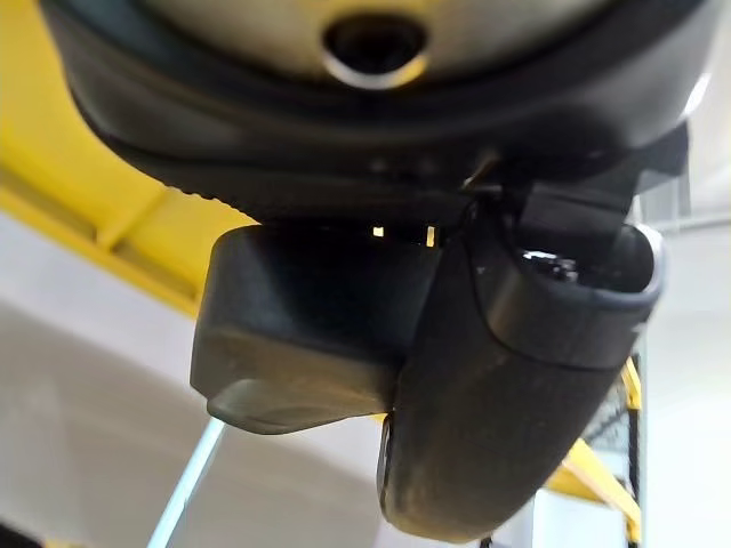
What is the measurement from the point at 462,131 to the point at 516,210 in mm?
19

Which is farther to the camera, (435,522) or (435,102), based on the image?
(435,522)

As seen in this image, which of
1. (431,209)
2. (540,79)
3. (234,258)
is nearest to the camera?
(540,79)

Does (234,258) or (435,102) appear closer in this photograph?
(435,102)

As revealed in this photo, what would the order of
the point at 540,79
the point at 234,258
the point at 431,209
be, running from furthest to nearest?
the point at 234,258 → the point at 431,209 → the point at 540,79

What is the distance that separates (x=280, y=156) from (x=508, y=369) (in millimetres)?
61

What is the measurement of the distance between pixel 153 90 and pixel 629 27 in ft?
0.220

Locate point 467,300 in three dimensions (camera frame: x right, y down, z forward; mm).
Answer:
(19, 3, 73)

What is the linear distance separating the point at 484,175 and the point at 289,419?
0.101 m

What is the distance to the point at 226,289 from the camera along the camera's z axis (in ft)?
0.327

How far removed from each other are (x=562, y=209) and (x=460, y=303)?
2.6 cm

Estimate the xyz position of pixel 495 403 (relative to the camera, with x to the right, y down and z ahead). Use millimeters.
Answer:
(26, 25, 76)

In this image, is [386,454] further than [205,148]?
Yes

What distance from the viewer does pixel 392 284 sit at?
0.102 m

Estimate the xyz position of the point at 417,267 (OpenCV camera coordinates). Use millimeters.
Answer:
(12, -6, 103)

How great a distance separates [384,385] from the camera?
9.7cm

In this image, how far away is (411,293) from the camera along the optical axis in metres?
0.101

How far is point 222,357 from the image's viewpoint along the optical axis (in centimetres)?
10.2

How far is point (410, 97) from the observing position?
0.179ft

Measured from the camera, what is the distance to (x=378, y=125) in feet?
0.183

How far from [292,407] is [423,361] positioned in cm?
5.3

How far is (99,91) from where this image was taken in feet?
0.174

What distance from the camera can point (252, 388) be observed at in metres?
0.109
